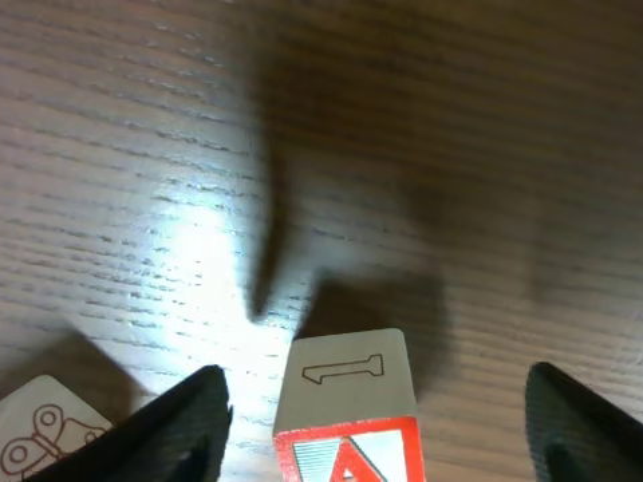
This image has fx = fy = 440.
1. Range to the block near 346,429? Round it. Write numbers in words.
nine centimetres
